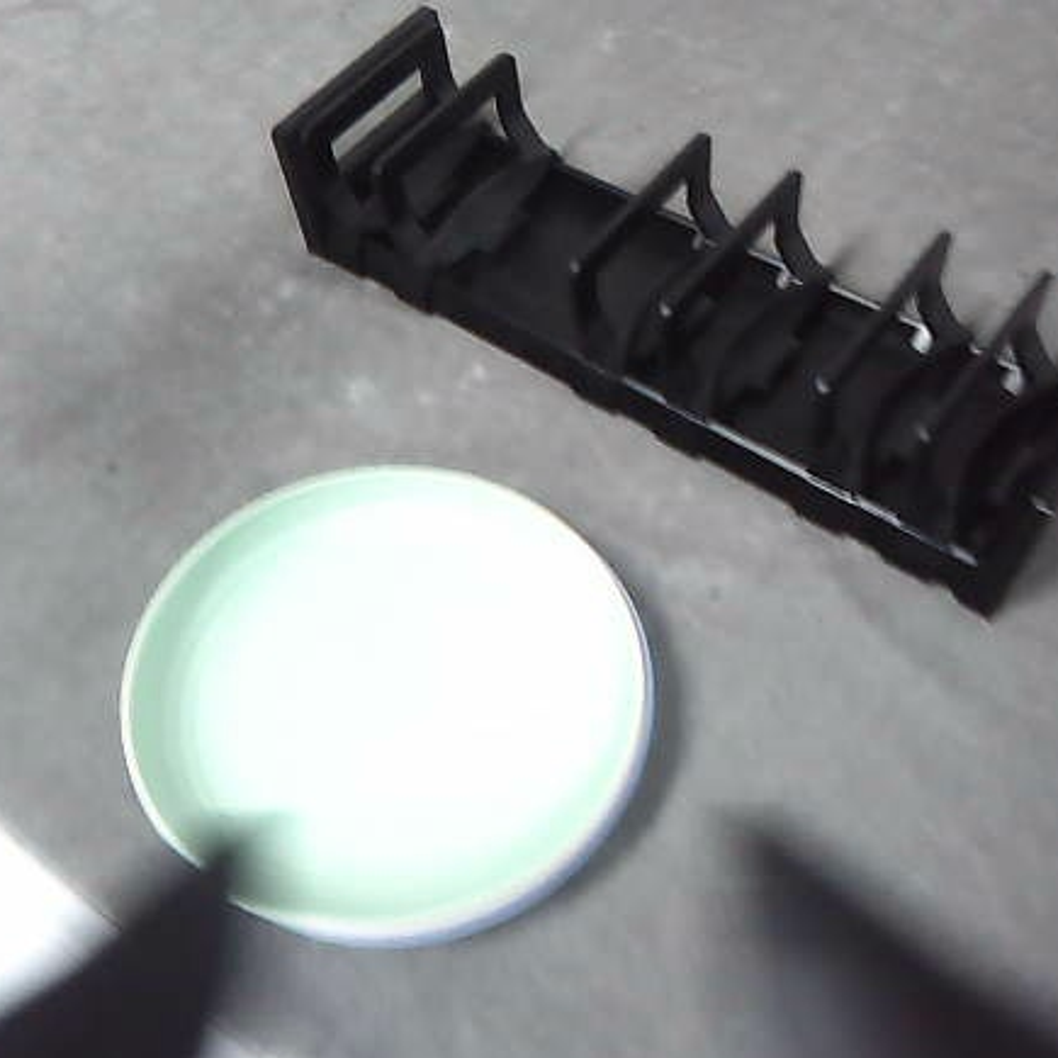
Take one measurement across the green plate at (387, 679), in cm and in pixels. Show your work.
Physical size ~ 20.5 cm
Edges: (200, 543), (579, 863)
Apparent size = sqrt((579 - 200)**2 + (863 - 543)**2) = 496 px
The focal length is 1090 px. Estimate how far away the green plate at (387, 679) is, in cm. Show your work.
Depth = focal length * physical size / apparent size = 1090 * 20.5 / 496 = 45.1 cm
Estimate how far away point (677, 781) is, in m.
0.432
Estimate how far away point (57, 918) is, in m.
0.433
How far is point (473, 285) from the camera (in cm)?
56.0
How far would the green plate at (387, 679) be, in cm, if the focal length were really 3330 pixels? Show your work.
Depth = focal length * physical size / apparent size = 3330 * 20.5 / 496 = 137.6 cm
